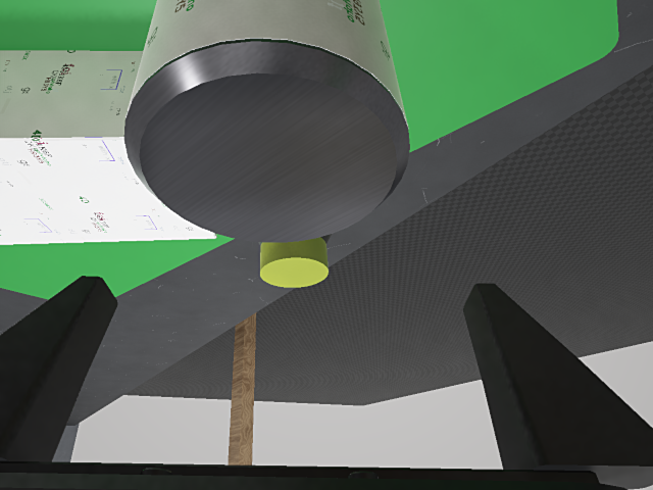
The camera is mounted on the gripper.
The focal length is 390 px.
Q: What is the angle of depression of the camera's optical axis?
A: approximately 30 deg
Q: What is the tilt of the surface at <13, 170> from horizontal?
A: approximately 0 deg
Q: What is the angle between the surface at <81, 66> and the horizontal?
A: approximately 90 deg
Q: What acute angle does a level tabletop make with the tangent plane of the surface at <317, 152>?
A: approximately 0 deg
